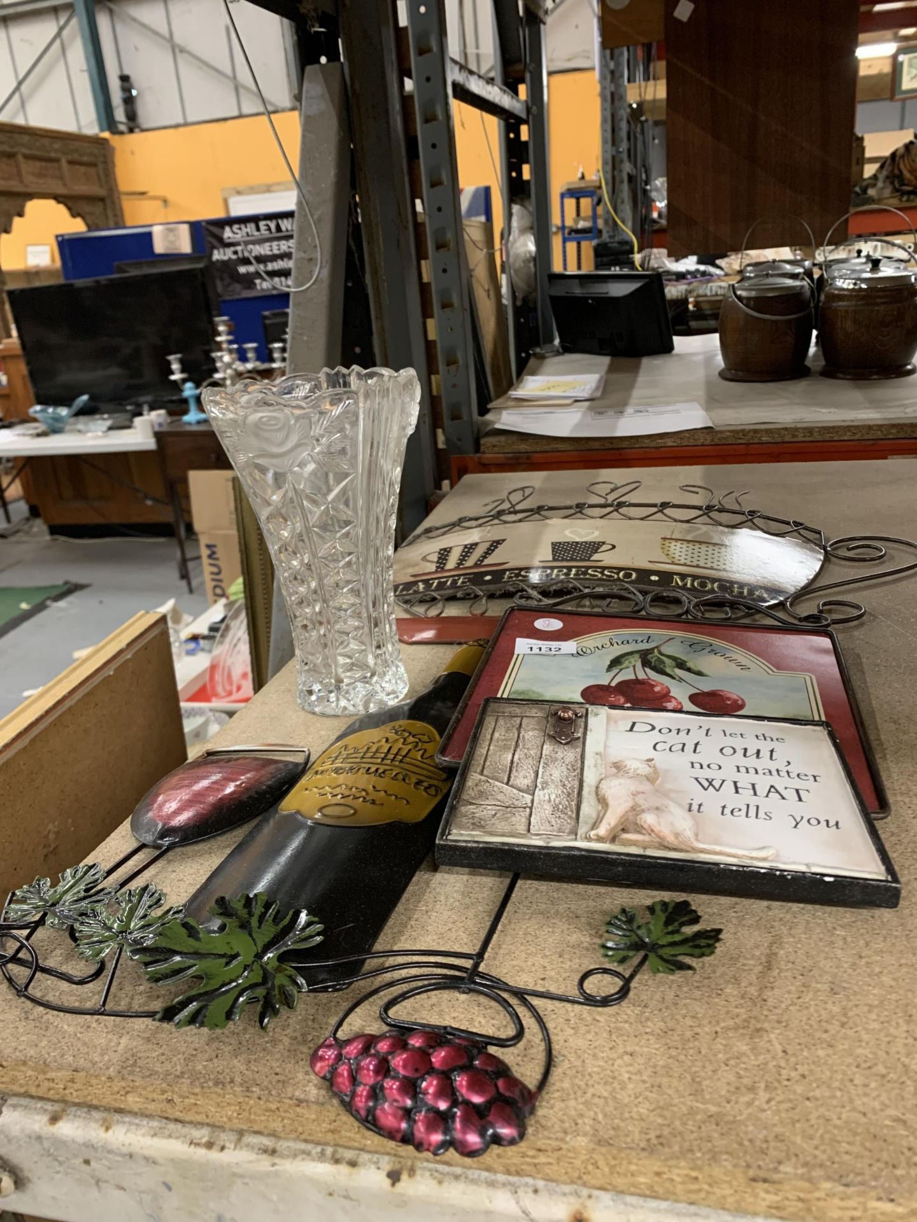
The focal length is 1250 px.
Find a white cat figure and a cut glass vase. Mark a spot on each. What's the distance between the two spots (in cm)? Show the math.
White cat figure: pixel (649, 811), depth ≈ 67.3 cm
Cut glass vase: pixel (328, 517), depth ≈ 77.2 cm
Offset in the image plane ≈ 24.7 cm
Depth offset = 77.2 − 67.3 = 9.9 cm
Distance = √(offset in the image plane² + depth offset²) = √(24.7² + 9.9²) = 26.6 cm
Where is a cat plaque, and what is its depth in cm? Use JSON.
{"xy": [664, 804], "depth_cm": 67.6}
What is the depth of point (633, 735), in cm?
70.9
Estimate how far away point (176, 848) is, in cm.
70.9
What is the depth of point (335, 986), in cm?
64.2
